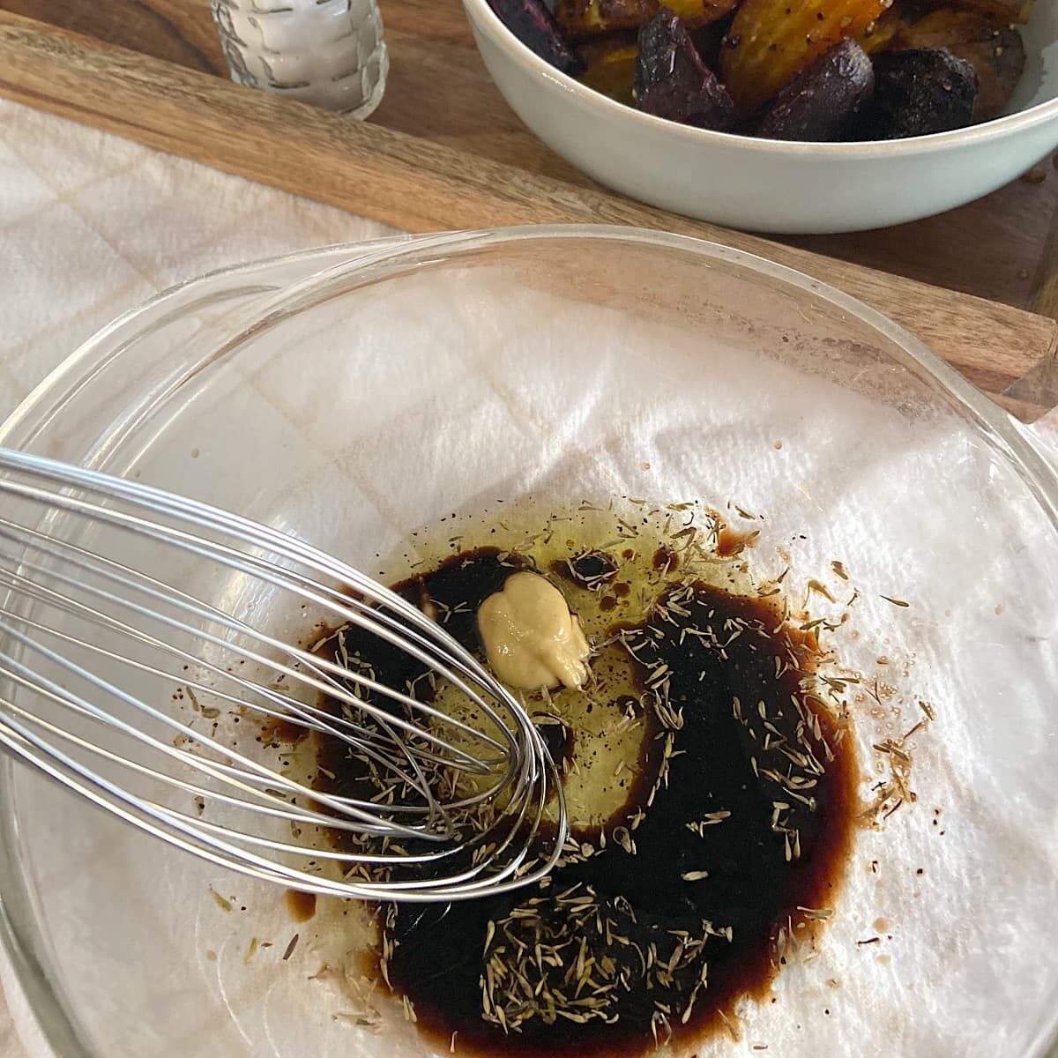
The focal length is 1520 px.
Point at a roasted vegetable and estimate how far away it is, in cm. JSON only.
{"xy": [975, 49], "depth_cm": 36.8}
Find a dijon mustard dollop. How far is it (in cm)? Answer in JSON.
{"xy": [532, 635], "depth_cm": 35.3}
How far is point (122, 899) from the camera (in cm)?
33.1
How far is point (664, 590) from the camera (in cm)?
37.2
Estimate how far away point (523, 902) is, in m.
0.33
